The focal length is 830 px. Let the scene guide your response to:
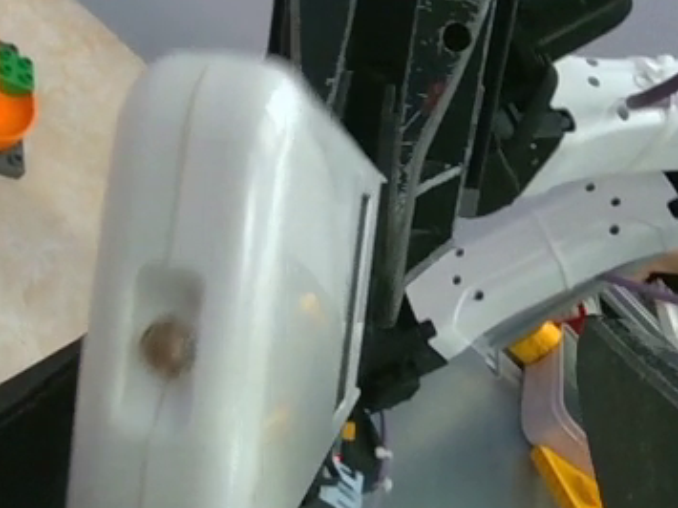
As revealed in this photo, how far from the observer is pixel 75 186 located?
2.080 ft

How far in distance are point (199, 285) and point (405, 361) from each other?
502mm

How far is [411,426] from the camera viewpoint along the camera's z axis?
2.578ft

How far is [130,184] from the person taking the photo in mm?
88

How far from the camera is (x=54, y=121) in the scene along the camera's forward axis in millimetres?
656

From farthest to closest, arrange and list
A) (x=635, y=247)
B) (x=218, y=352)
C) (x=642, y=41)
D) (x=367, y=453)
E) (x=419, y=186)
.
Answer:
(x=642, y=41)
(x=367, y=453)
(x=635, y=247)
(x=419, y=186)
(x=218, y=352)

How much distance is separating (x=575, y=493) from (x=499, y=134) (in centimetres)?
63.1

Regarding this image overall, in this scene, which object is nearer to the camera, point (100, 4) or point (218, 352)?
point (218, 352)

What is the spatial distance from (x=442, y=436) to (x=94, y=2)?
552 millimetres

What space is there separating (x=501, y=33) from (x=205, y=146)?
0.603 feet

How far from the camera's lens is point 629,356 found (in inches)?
4.80

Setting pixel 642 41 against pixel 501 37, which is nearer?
pixel 501 37

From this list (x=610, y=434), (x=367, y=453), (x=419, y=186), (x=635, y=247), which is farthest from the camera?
(x=367, y=453)

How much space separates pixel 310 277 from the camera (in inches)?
4.13

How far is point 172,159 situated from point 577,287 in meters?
0.545

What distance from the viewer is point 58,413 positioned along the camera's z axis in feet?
0.356

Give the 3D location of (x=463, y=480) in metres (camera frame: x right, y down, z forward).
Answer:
(0.121, 0.219, 0.804)

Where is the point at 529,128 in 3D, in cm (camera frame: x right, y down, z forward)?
(8.6, -5.6, 36.8)

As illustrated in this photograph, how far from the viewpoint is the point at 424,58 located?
214mm

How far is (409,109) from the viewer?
0.680ft

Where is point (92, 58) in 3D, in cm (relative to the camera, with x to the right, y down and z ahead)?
(-21.9, -17.5, 73.5)

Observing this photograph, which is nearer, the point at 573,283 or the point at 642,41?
the point at 573,283

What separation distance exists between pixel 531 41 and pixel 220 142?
26.6 cm
